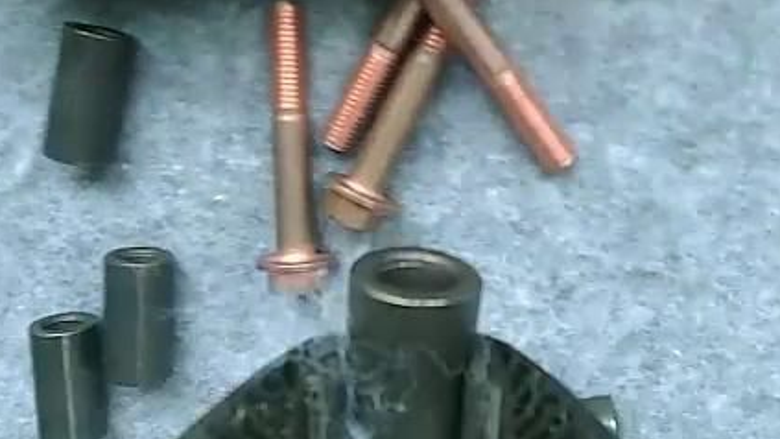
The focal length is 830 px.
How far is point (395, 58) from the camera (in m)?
0.204
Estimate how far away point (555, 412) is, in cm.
10.7
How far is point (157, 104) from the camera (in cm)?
22.2
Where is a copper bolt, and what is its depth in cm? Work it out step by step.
Location: (297, 268)
Endpoints: (295, 4), (295, 292)
Size in the image = 292 − 4 = 288 px
Real size ≈ 7.3 cm
Distance = focal length × real size ÷ size in the image = 830 × 7.3 ÷ 288 = 21.0 cm
